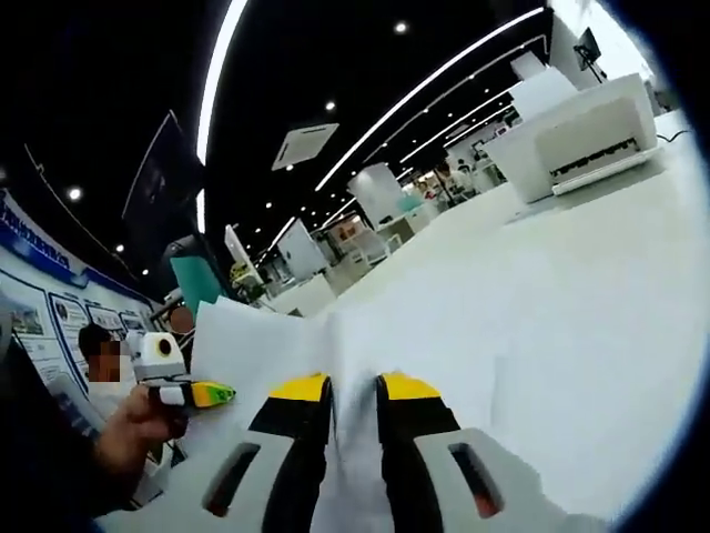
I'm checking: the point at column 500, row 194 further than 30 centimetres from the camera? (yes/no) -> Yes.
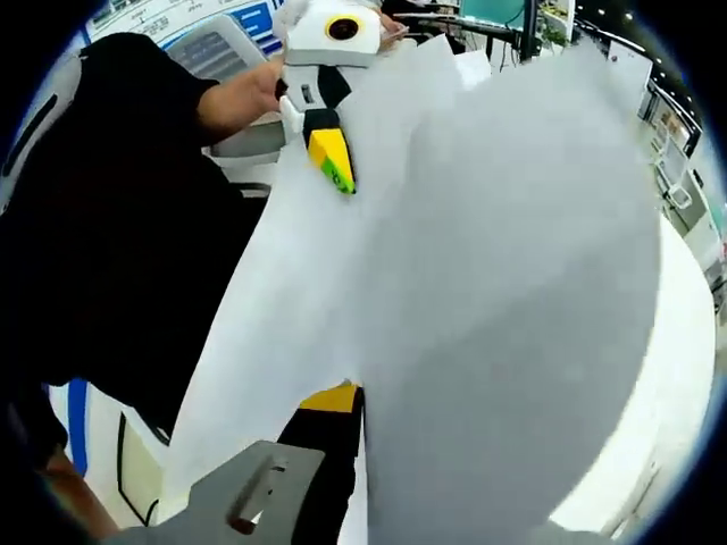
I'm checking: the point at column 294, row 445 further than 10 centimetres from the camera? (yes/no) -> No.
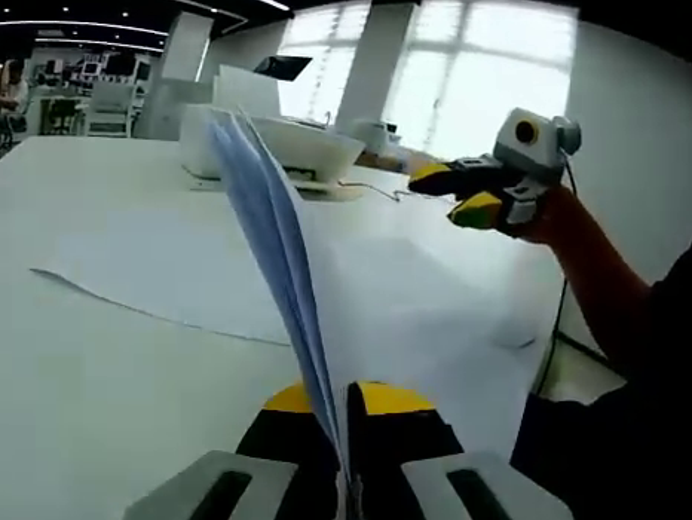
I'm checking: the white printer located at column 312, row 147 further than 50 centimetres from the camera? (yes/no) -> Yes.
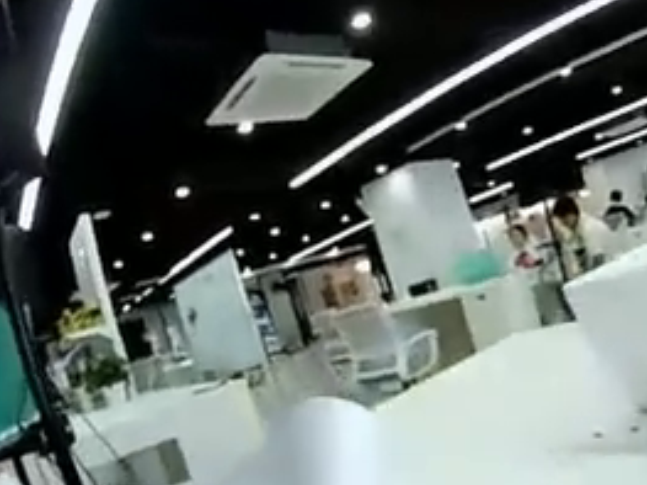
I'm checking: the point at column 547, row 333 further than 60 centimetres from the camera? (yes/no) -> Yes.
